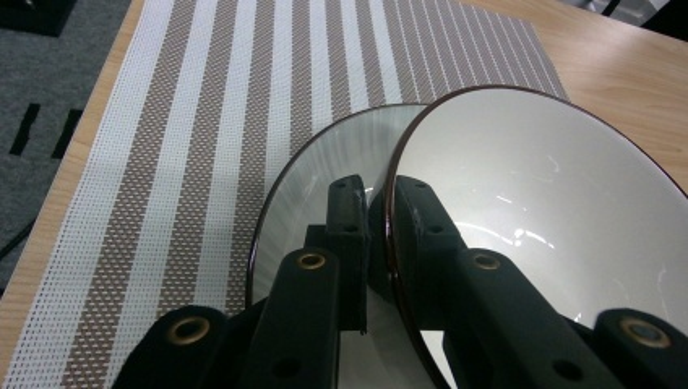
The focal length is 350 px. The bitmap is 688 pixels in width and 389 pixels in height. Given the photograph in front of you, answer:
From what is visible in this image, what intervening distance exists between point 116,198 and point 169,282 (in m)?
0.04

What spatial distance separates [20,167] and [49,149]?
61 mm

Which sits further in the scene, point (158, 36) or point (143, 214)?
point (158, 36)

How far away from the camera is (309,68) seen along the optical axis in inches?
8.12

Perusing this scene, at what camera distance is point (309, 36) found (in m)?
0.22

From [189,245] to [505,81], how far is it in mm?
243

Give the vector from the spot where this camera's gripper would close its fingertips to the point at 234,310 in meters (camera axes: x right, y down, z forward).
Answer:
(-0.050, 0.035, 0.017)

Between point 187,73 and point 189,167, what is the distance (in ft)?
0.19

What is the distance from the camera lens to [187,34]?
19.2 centimetres

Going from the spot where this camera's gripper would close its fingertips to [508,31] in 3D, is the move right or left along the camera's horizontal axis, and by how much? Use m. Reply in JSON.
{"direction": "right", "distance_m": 0.133}

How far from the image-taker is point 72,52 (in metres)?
0.88

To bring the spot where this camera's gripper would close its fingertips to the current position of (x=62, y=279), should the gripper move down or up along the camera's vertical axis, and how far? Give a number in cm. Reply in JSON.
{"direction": "down", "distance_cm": 2.2}

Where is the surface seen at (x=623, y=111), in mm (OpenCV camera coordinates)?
(234, -71, 293)

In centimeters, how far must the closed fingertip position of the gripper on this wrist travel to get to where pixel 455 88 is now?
16.2

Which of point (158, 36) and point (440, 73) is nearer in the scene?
point (158, 36)

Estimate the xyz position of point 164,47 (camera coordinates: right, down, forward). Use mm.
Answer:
(-94, -77, 183)

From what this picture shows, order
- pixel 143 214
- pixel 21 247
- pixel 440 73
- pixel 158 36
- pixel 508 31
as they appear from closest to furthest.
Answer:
pixel 143 214
pixel 158 36
pixel 440 73
pixel 508 31
pixel 21 247

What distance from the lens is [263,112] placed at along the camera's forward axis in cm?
18.0

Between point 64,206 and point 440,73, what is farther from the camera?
point 440,73

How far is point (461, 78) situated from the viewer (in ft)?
0.81

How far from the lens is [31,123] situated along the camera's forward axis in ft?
2.51

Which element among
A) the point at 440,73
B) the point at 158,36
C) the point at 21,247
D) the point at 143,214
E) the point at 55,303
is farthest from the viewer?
the point at 21,247

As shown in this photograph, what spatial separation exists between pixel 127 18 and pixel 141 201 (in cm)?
11.3

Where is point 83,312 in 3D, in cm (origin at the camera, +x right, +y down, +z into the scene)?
(-8.7, 3.9, 11.7)

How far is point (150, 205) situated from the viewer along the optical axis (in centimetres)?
14.1

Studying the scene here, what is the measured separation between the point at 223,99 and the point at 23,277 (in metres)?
0.11

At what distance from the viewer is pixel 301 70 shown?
0.669ft
